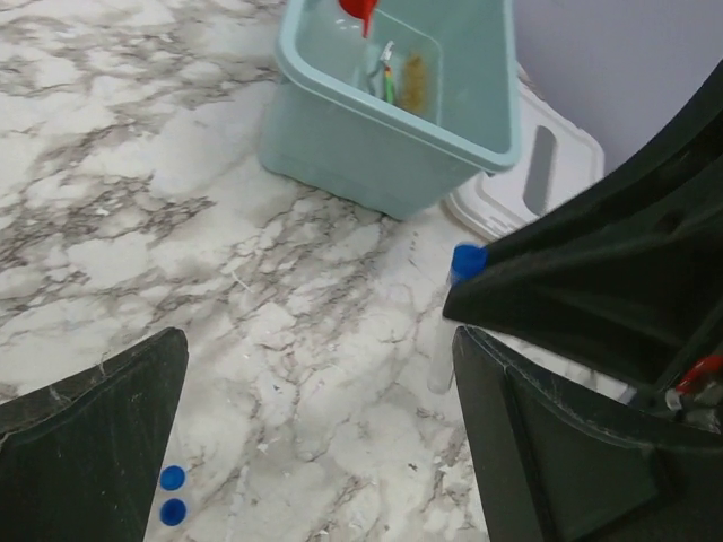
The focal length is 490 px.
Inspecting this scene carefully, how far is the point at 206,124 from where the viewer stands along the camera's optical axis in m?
0.46

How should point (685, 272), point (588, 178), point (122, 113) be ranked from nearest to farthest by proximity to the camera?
1. point (685, 272)
2. point (122, 113)
3. point (588, 178)

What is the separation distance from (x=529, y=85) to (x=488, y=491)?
74.7 centimetres

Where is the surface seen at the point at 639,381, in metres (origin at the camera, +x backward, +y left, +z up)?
(-0.182, -0.102, -0.041)

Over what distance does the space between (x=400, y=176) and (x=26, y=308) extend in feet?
1.01

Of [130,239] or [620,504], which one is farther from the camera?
[130,239]

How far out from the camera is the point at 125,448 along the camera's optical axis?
0.10 m

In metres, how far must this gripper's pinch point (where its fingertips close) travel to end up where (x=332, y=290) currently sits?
0.30

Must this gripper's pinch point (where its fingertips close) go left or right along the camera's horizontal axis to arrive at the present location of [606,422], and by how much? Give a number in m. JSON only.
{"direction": "right", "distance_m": 0.050}

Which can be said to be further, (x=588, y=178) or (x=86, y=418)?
(x=588, y=178)

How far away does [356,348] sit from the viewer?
435 mm

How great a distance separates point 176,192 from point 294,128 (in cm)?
11.7

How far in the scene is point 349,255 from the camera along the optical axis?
0.47 m

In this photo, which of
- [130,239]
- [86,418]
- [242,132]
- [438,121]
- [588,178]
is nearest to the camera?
[86,418]

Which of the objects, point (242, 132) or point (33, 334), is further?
point (242, 132)

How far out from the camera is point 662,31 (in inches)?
25.16

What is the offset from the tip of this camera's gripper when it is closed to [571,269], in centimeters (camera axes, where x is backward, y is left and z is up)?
(-2.2, -8.4, 2.1)

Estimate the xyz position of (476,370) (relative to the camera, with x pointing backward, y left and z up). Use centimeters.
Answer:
(-12.7, -2.9, -2.6)

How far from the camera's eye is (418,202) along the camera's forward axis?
47.2 cm

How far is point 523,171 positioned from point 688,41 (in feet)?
0.87

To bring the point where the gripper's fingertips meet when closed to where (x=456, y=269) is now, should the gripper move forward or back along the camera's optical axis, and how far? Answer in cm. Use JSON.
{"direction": "forward", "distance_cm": 5.2}

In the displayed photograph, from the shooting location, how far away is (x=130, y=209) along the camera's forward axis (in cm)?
39.0

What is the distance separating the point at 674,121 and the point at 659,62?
609mm

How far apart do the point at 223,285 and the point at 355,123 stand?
168 millimetres

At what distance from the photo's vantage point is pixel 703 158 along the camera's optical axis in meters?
0.16

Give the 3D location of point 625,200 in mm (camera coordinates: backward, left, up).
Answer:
(-174, -92, 25)

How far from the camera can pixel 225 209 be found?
430 millimetres
